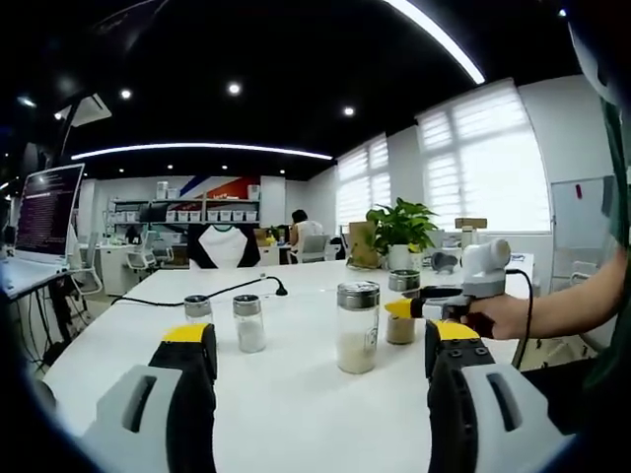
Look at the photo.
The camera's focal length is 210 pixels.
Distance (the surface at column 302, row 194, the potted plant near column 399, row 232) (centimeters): 522.4
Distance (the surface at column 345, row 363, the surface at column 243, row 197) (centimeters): 548.0
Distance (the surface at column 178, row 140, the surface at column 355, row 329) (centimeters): 459.4
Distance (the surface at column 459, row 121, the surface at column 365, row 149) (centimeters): 201.6
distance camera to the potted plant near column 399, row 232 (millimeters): 912
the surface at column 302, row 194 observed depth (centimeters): 592.6
